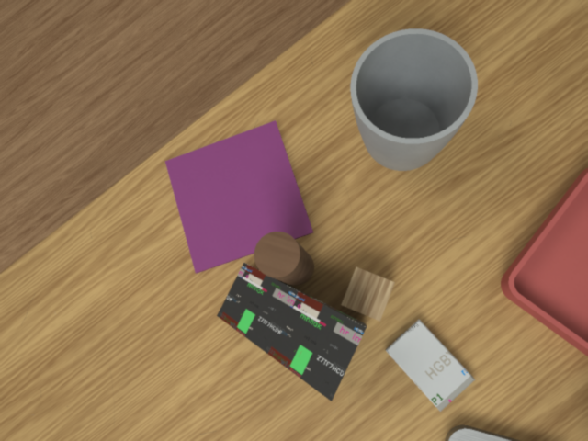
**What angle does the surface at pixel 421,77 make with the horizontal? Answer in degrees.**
84 deg

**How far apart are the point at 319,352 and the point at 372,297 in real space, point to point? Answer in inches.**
2.3 inches

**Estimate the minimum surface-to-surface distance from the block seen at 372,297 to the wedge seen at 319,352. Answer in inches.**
0.2 inches

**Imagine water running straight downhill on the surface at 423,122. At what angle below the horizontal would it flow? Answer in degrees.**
0 deg

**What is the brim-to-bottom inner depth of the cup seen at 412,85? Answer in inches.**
3.1 inches

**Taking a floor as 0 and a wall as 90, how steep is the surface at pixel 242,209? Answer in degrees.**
0 deg

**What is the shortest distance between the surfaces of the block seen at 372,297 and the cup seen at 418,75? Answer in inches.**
3.1 inches

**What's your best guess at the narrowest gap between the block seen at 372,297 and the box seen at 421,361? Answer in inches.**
0.7 inches

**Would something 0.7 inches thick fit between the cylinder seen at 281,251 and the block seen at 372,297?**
Yes

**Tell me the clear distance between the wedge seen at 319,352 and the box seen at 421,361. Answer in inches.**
0.8 inches

